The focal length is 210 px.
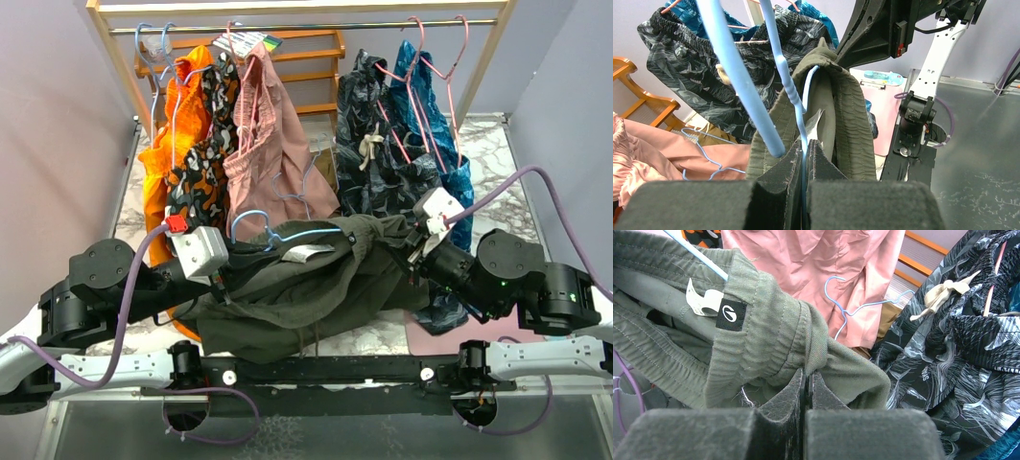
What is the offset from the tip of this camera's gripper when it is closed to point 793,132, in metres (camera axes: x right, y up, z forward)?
(-0.015, 0.005, 0.037)

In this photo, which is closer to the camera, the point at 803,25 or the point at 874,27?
the point at 874,27

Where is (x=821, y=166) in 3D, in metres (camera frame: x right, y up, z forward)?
(0.001, -0.022, 0.092)

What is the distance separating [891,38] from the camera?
0.26 meters

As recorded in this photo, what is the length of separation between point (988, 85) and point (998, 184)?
38.5 centimetres

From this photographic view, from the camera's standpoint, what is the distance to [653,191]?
32 mm

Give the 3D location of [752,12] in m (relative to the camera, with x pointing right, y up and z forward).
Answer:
(-0.156, 0.249, 0.492)

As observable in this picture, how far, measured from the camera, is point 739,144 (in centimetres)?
53.8

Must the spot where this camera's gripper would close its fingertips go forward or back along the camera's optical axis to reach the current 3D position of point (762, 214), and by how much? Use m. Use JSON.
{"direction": "back", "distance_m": 0.111}

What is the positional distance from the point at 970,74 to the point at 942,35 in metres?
0.36

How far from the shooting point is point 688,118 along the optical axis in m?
0.79

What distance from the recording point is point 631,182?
0.19 metres

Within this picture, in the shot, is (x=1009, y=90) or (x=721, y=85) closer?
(x=721, y=85)

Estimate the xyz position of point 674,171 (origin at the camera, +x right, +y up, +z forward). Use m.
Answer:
(-0.300, -0.112, 0.427)

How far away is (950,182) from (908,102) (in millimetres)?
231

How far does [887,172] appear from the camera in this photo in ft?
1.85

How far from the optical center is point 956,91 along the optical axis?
729mm

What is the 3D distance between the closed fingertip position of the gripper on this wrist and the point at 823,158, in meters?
0.05

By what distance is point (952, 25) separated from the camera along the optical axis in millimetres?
475

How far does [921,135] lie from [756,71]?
493 mm

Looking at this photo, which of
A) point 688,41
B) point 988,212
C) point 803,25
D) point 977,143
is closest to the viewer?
point 803,25

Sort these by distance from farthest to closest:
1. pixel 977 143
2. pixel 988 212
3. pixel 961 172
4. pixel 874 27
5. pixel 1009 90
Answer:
pixel 1009 90
pixel 977 143
pixel 961 172
pixel 988 212
pixel 874 27

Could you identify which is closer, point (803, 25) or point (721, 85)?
point (803, 25)

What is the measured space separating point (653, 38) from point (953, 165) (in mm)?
779

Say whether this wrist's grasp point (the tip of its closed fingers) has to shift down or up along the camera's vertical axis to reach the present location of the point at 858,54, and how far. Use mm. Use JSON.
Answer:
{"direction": "up", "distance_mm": 103}

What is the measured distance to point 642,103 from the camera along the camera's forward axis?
636 mm

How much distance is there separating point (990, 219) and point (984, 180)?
0.313ft
